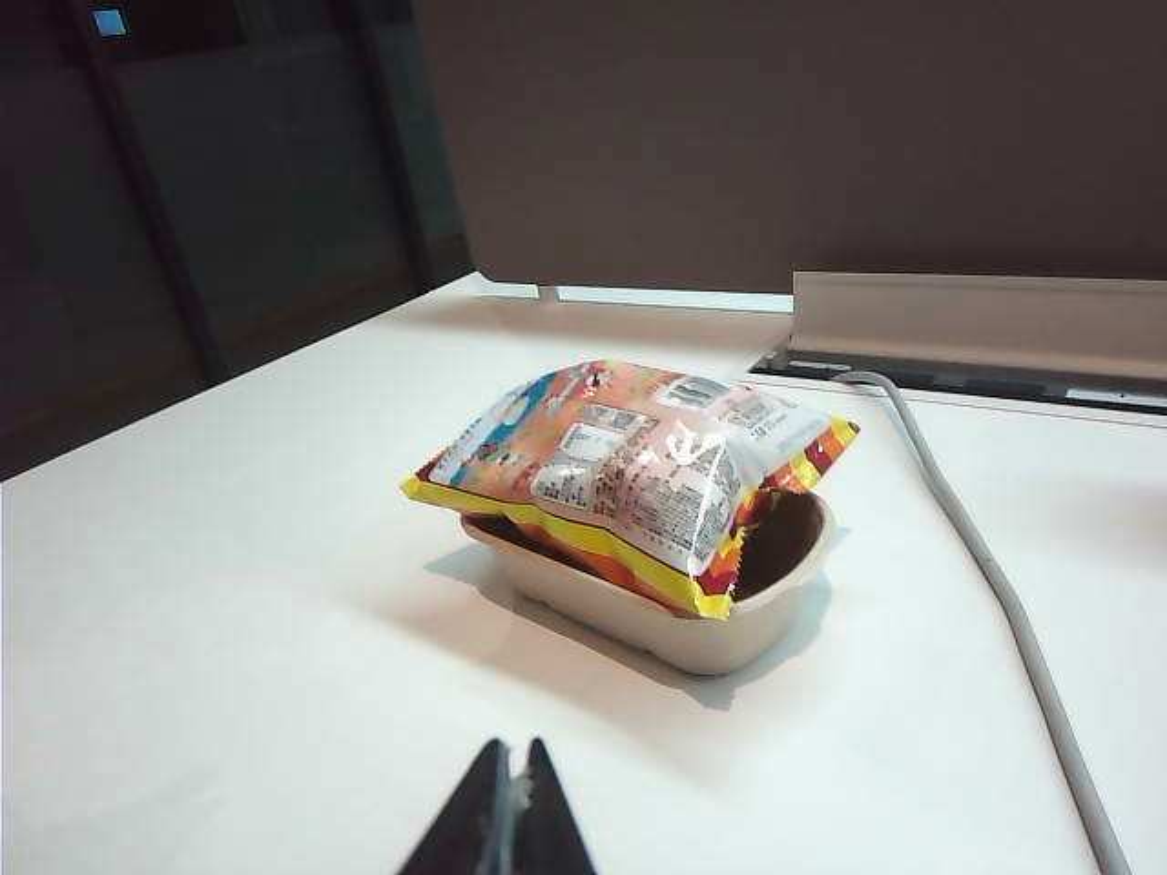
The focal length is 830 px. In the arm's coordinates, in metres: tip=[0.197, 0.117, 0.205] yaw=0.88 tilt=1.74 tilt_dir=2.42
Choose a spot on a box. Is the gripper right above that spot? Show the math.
Box: at (730, 622)
Going straight down, the gripper lands: below the picture
Gap right in the picture ~ 0.042 m
Gap up in the picture ~ 0.206 m
Picture right, in the arm's axes = (cos(yaw), sin(yaw)) = (cos(0.88), sin(0.88)) = (0.637, 0.771)
Picture up, in the arm's axes = (-sin(yaw), cos(yaw)) = (-0.771, 0.637)
Move = gap right * picture right + gap up * picture up = 0.042 * (0.637, 0.771) + 0.206 * (-0.771, 0.637) = (-0.132, 0.164) m
Target = tip + move = (0.197, 0.117) + (-0.132, 0.164) = (0.065, 0.281) m
Distance to move = sqrt((-0.132)**2 + 0.164**2) = 0.211 m
Lined up (within 0.02 m)? 0.211 >= 0.02, so no
